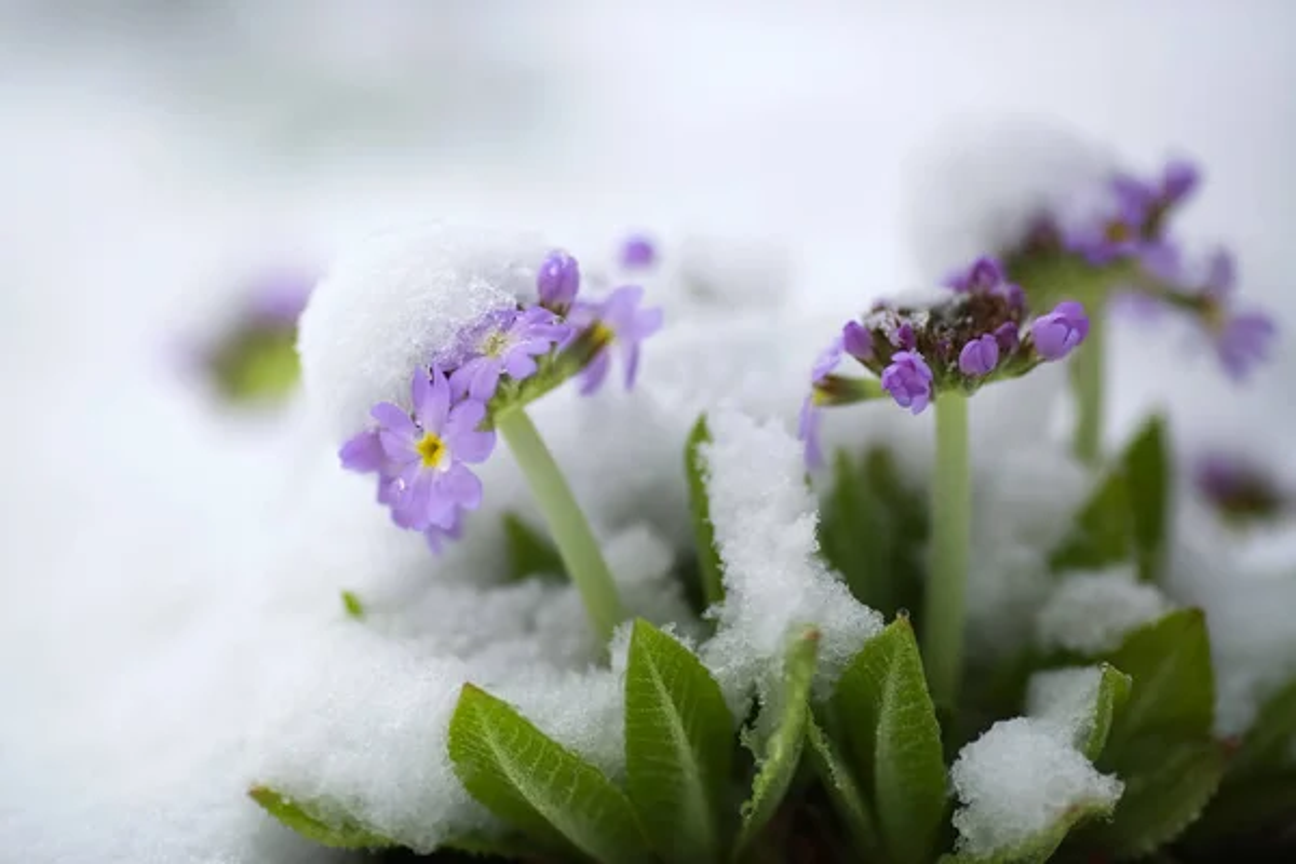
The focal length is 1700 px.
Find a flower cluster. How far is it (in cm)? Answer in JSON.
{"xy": [489, 389], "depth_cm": 17.0}
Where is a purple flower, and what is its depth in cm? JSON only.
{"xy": [433, 452], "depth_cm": 17.5}
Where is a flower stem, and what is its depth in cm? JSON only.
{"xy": [949, 551], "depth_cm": 19.1}
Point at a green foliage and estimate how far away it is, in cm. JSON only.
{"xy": [1163, 735], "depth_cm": 19.9}
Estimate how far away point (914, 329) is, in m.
0.178
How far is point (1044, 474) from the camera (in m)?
0.226
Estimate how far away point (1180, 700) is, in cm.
19.6
